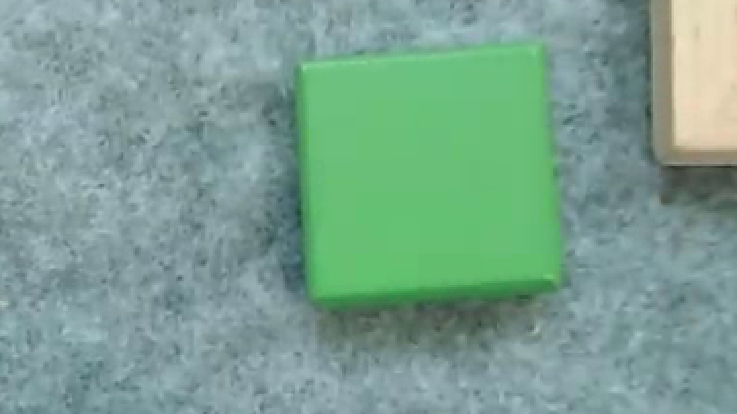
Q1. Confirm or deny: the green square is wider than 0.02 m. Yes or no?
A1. yes

